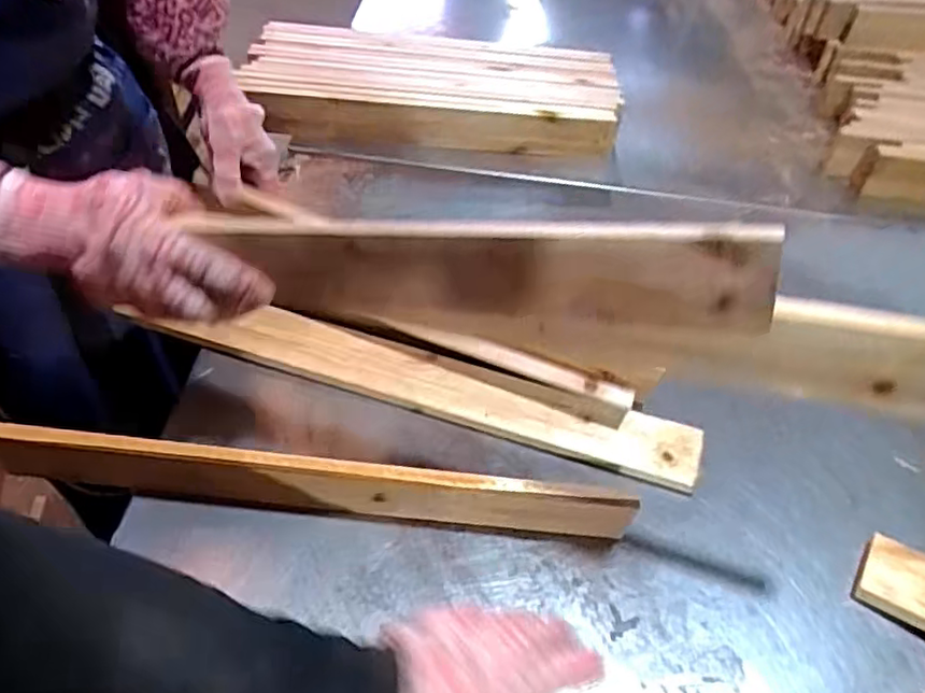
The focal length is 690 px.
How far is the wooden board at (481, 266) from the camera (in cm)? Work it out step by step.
Opposite edges: (182, 228), (785, 239)
True size ≈ 36.7 cm
Size in the image = √((785 − 182)² + (239 − 228)²) = 603 px
Distance from the camera = focal length × true size ÷ size in the image = 690 × 36.7 ÷ 603 = 42.0 cm
